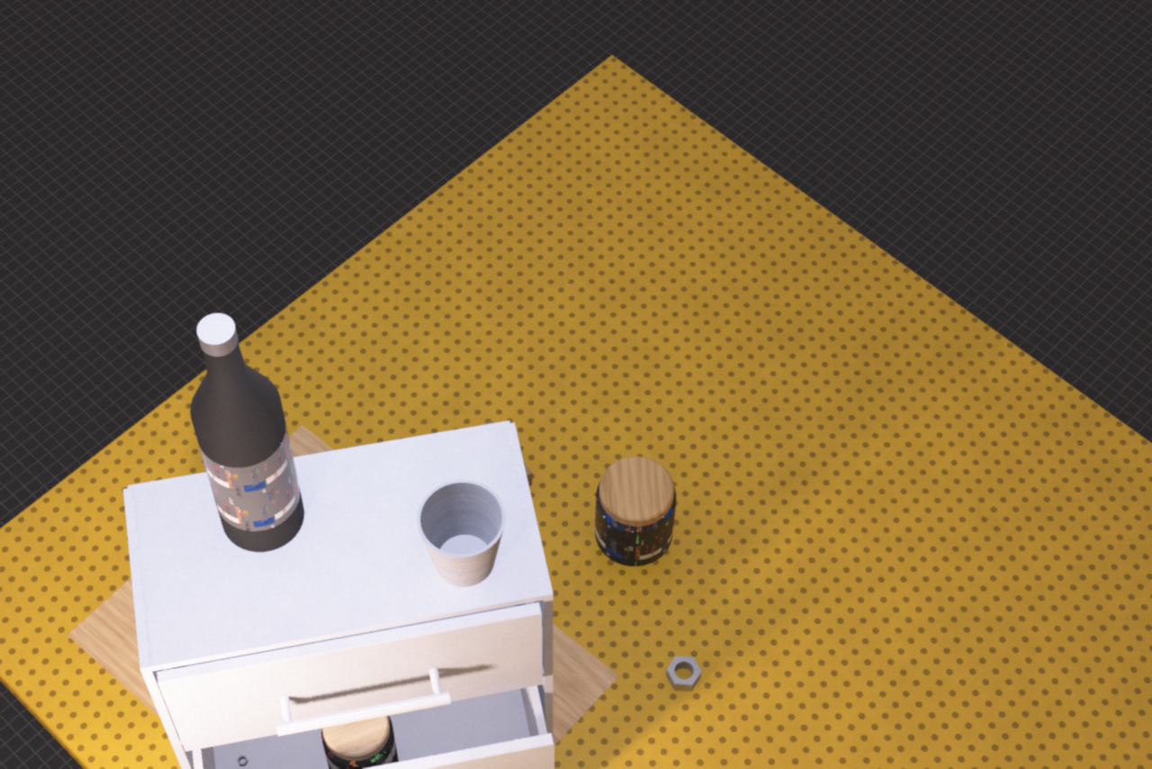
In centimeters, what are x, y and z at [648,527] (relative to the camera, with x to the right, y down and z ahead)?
(7.7, 15.2, 208.1)

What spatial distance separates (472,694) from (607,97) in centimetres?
94.6

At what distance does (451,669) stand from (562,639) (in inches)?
12.06

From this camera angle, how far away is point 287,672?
68.82 inches

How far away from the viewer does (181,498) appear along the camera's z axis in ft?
5.919

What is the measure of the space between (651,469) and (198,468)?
522 mm

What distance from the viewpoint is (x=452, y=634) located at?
175.3cm

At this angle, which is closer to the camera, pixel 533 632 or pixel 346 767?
pixel 533 632

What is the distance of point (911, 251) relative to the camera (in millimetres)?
3434

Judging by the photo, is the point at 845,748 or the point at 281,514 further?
the point at 845,748

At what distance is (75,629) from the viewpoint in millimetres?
2103

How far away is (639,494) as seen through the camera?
6.832ft

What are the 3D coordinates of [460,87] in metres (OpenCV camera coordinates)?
(-0.215, -0.551, 3.631)

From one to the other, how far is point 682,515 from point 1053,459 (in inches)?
17.04

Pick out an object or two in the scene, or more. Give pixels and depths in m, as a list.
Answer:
- bottle (245,444): 1.620 m
- cup (462,530): 1.777 m

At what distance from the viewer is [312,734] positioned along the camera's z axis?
202.8 centimetres

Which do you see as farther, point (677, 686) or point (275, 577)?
point (677, 686)

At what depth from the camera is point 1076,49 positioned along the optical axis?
12.140 ft
